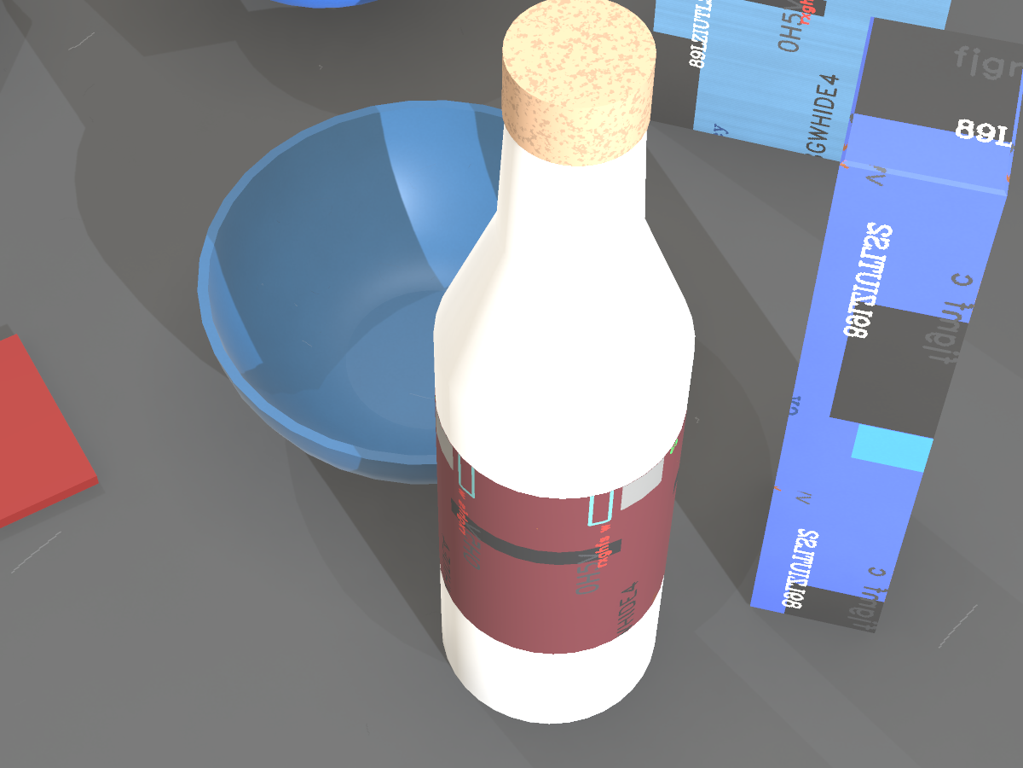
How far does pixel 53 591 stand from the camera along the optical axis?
62.5cm

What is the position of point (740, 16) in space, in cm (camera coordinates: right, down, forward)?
(7.0, -11.3, 68.0)

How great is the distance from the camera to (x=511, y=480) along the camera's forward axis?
1.663 ft

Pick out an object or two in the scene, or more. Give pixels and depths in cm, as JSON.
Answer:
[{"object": "bottle", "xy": [562, 384], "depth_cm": 48.1}]

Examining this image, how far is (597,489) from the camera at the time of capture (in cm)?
50.8

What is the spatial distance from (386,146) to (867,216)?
0.758ft

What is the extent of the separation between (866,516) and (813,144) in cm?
18.1

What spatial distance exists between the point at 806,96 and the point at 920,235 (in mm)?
226

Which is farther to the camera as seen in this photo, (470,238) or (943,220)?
(470,238)

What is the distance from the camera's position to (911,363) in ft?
1.697

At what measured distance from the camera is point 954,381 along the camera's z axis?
2.199 feet

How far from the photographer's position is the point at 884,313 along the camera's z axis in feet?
1.657

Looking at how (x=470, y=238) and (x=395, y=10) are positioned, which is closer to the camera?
(x=470, y=238)

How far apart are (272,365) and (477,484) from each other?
15.1cm

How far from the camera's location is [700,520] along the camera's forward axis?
641 millimetres

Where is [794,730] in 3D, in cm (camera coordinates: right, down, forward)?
(7.7, 9.4, 60.3)

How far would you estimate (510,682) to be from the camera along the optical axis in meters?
0.587

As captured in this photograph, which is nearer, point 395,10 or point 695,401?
point 695,401
